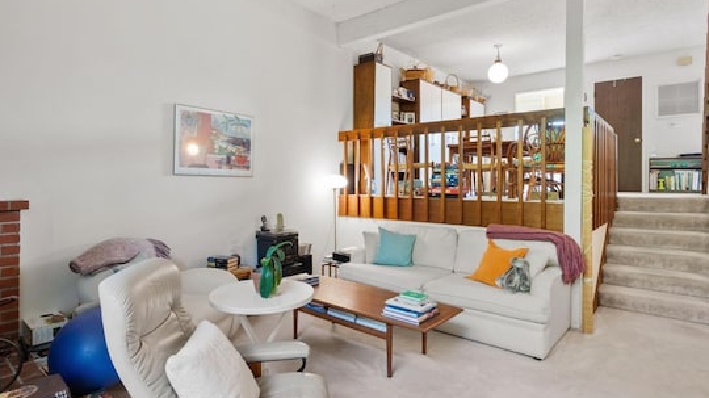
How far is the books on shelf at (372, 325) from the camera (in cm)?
284.2
